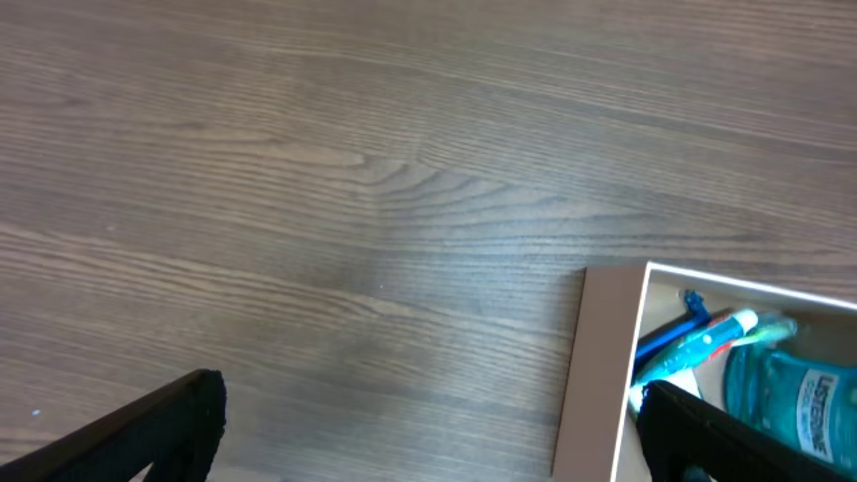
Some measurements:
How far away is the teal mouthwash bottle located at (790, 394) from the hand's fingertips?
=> 0.355 metres
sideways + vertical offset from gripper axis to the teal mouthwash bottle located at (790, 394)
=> 0.266 metres right, 0.168 metres down
